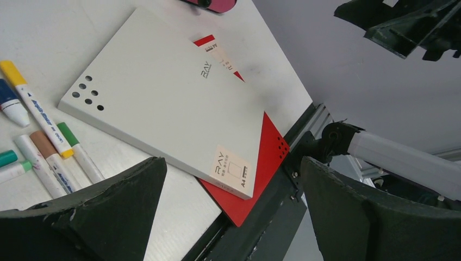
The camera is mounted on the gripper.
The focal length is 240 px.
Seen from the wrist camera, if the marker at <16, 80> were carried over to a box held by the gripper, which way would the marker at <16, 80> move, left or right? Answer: right
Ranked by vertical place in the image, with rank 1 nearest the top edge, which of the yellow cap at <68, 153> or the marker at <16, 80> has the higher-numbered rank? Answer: the yellow cap
